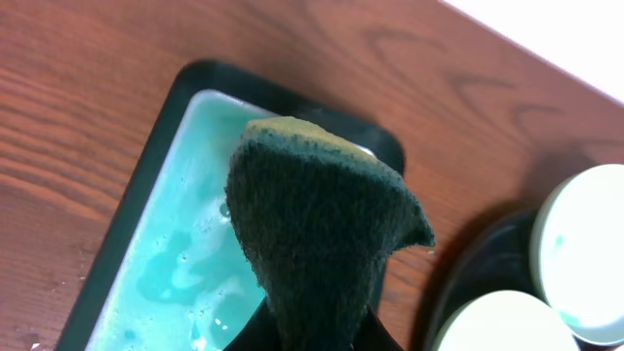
If I'm looking through this camera, how far away is pixel (x=127, y=261)? Report lengths in inches.
Approximately 8.5 inches.

Estimate the camera's range to pixel (x=33, y=106). Report lengths in inches.
Approximately 8.6 inches.

Is pixel (x=200, y=176) in front of pixel (x=567, y=30), as seen from the camera?
Yes.

Given pixel (x=200, y=280) and pixel (x=501, y=269), return the one closer to the camera.
Pixel (x=200, y=280).

What depth does the camera see pixel (x=167, y=247) at? Report lengths in inches.
Approximately 8.9 inches.

Using depth, how far is pixel (x=200, y=280) from pixel (x=567, y=30)? Report lengths in inches.
Approximately 18.6 inches.

